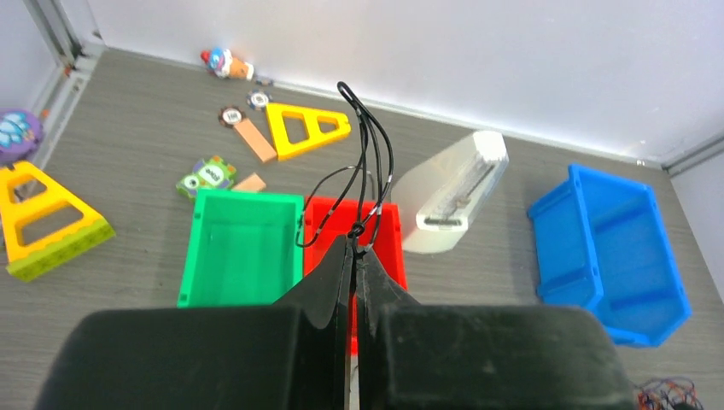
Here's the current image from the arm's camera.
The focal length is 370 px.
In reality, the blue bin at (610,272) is 188 mm wide.
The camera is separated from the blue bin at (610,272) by 605 mm.
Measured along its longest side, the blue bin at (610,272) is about 269 mm.
